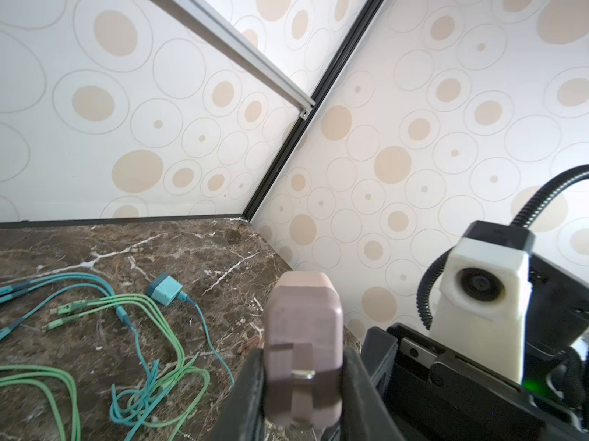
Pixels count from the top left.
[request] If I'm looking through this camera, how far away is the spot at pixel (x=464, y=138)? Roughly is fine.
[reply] 64 centimetres
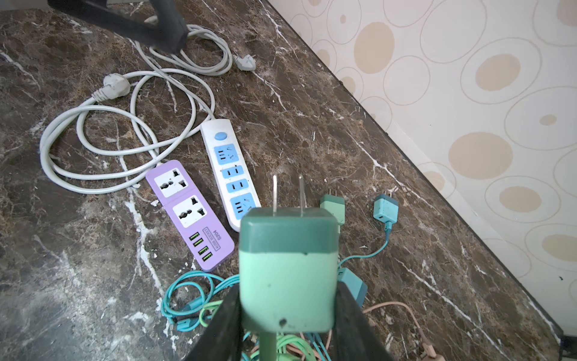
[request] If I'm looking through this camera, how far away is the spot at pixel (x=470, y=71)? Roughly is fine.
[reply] 40 centimetres
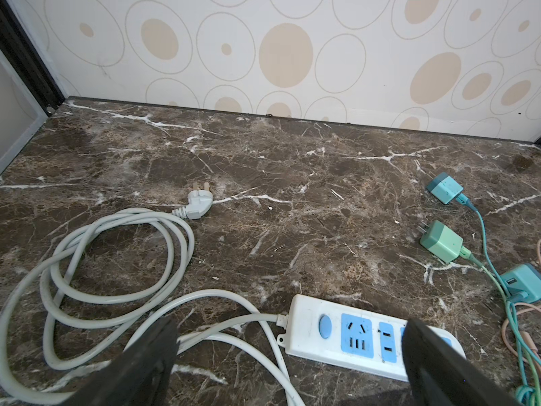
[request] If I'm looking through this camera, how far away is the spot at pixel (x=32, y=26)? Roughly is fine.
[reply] 39 centimetres
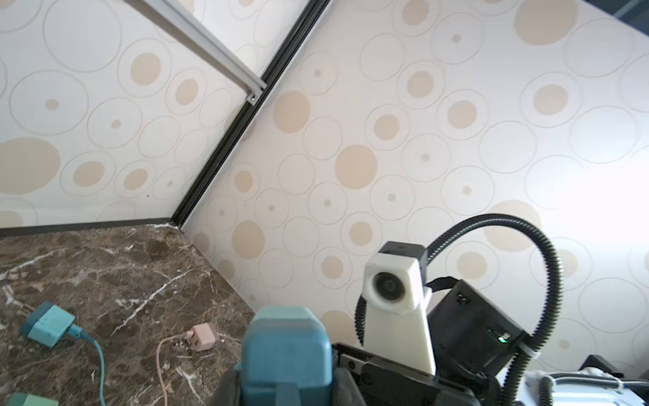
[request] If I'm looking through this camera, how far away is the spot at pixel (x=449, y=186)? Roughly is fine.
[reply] 72 centimetres
